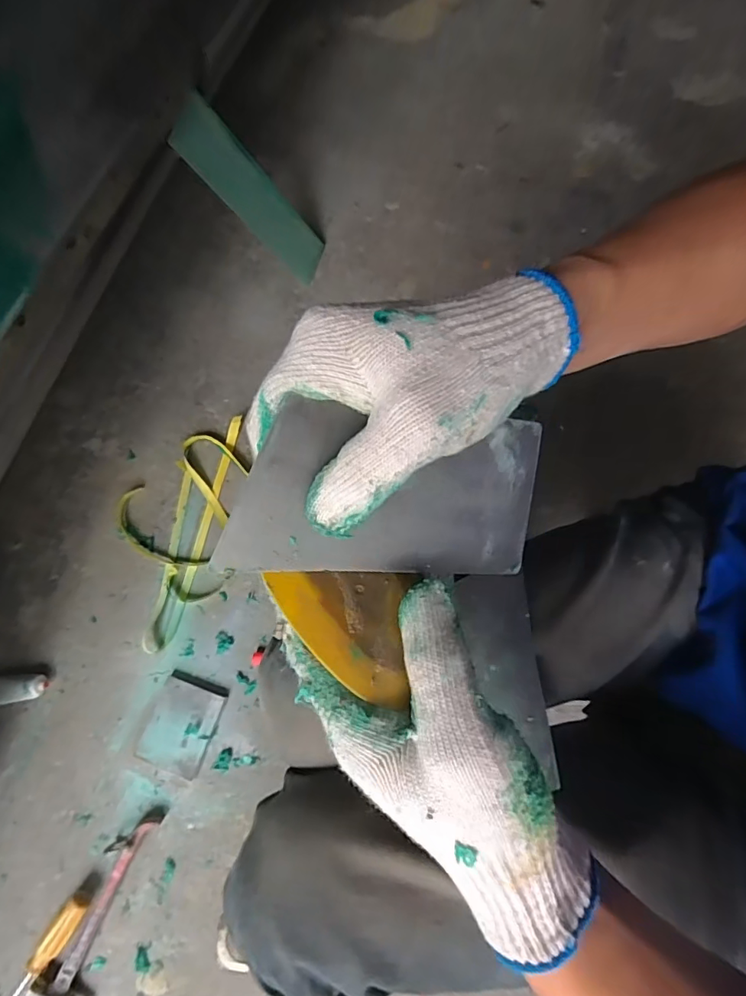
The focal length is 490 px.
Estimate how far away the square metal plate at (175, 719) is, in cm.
72.8
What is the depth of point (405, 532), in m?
0.208
